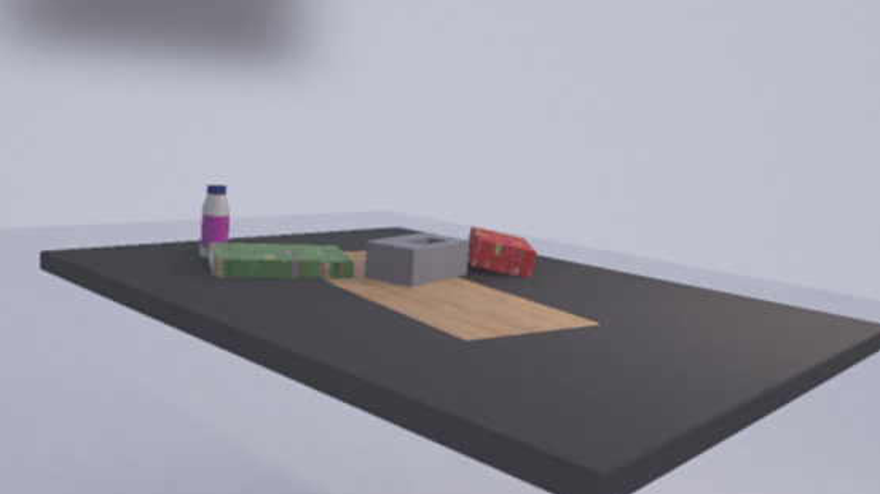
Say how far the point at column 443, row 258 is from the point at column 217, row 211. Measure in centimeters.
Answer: 35.2 centimetres
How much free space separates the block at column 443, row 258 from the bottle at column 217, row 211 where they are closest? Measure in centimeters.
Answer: 23.7 centimetres
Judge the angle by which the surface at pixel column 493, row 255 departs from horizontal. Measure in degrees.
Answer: 90°
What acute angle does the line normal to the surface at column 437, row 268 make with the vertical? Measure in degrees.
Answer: 90°
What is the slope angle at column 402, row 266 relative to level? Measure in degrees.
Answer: 90°
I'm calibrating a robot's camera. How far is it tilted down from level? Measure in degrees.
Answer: 9°
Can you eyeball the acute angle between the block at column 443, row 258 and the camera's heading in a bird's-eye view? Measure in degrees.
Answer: 31°
